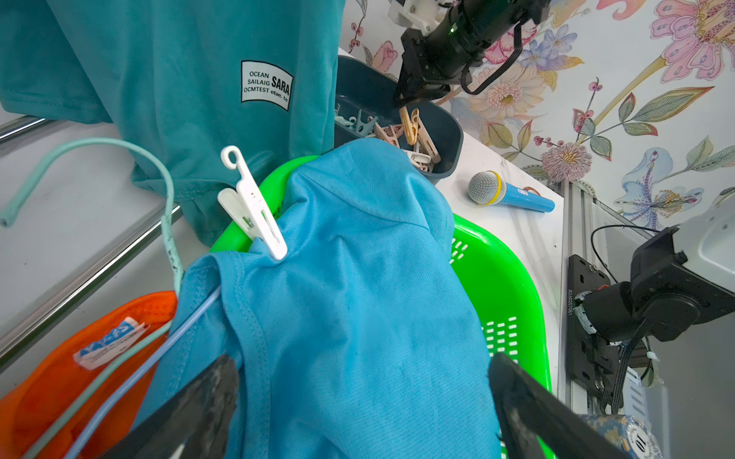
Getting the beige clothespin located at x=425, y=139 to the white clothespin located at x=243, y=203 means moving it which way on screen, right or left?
left

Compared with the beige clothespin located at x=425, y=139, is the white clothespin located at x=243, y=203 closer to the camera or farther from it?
closer

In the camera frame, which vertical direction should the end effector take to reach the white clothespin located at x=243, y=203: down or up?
up

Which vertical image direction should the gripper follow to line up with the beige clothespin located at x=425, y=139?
up

